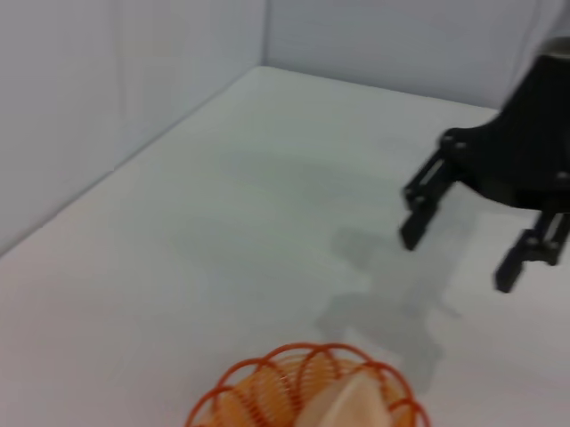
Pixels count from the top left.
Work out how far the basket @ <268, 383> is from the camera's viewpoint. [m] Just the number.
0.326
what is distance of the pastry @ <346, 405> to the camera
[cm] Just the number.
28.6
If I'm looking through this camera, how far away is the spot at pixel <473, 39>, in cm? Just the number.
78.3
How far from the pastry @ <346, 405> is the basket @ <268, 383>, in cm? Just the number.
5.8
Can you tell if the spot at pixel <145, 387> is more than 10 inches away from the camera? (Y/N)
Y
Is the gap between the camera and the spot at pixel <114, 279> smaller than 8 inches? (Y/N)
N
